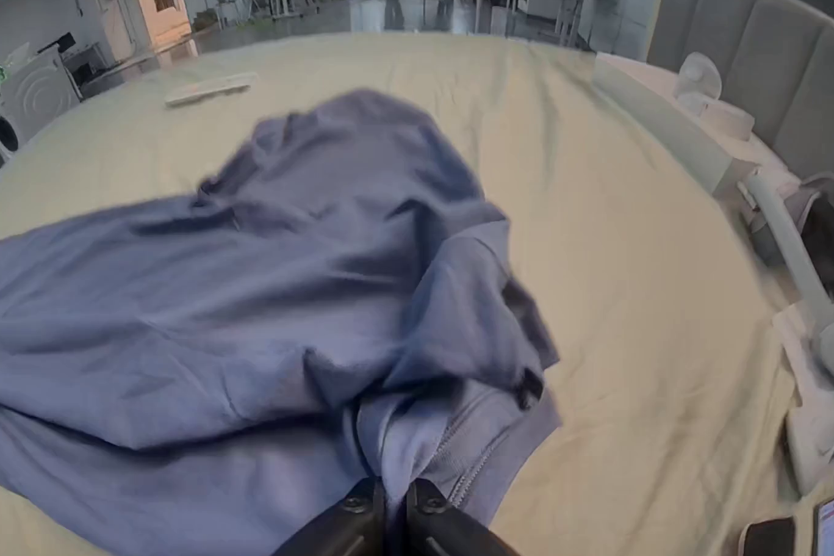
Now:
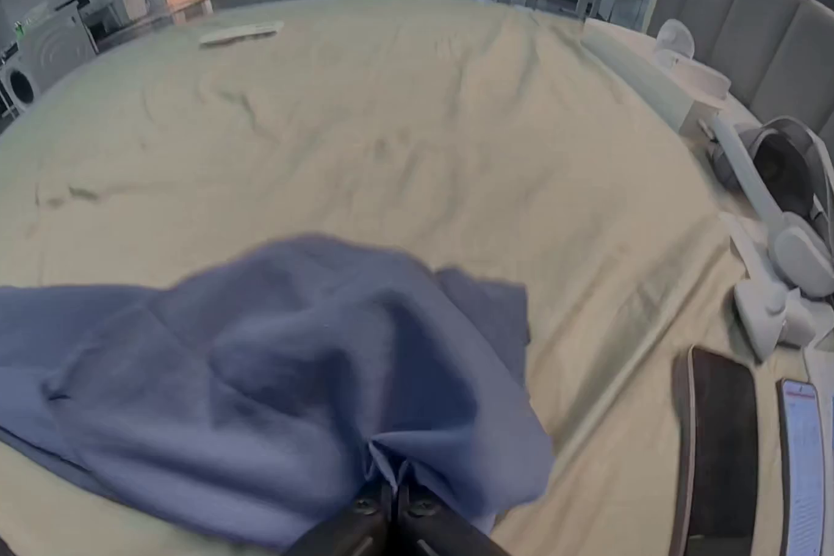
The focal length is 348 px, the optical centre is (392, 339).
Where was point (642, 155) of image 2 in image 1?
[689, 242]
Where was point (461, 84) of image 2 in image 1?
[476, 158]
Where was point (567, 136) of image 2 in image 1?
[611, 231]
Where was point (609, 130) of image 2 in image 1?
[651, 211]
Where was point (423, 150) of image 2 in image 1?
hidden
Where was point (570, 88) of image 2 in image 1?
[598, 150]
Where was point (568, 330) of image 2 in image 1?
[625, 550]
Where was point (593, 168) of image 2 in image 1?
[646, 280]
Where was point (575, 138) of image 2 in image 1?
[619, 234]
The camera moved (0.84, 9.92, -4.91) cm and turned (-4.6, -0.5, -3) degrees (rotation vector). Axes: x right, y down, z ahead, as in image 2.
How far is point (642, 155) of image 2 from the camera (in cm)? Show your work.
Same point in image 1: (689, 242)
Lens distortion: too large to triangulate
Depth by eye ≈ 26.1 cm
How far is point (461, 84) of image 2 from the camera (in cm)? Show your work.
Same point in image 1: (476, 158)
Lens distortion: too large to triangulate
Depth by eye ≈ 29.9 cm
